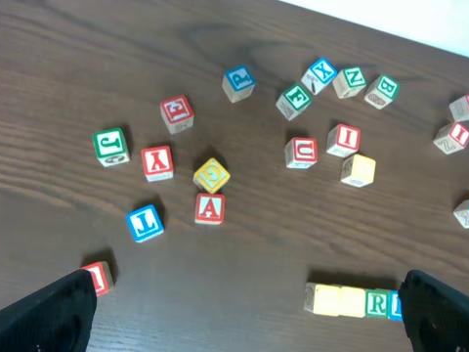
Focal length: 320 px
Input: Grasp planning: width of the plain yellow-faced cube near (x=359, y=165)?
A: 75 mm B: 40 mm
Output: B
Input: How far should the jaws open to grab the blue block near (x=142, y=219)?
A: 55 mm B: 30 mm
Output: B
Input: How far is the plain yellow-faced cube near (x=359, y=165) from me, looking through this camera?
A: 395 mm B: 851 mm C: 184 mm
Output: A
